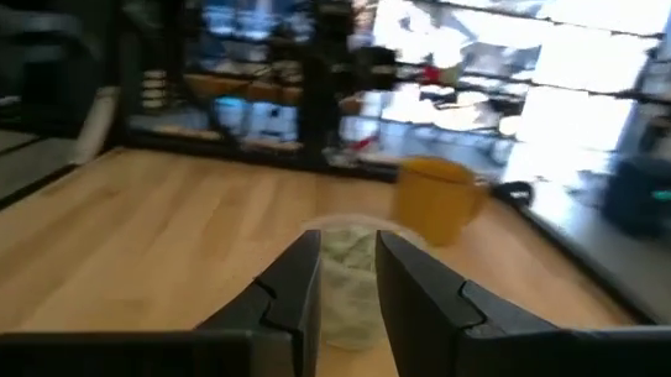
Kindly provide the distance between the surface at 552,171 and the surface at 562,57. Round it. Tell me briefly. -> The distance is about 117 centimetres.
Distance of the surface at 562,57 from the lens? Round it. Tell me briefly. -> Roughly 420 centimetres.
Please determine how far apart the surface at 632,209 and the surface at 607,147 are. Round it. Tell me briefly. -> ~160 centimetres
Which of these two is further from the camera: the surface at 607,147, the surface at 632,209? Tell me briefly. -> The surface at 607,147 is farther.
